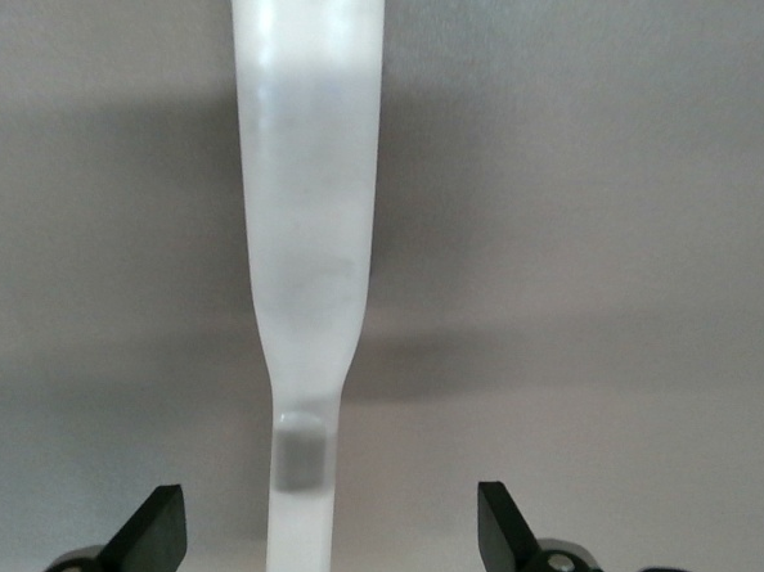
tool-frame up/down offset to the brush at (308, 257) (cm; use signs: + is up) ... 7.7
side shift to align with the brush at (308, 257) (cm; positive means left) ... 0.7
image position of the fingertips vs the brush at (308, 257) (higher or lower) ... lower
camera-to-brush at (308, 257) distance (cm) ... 15.7
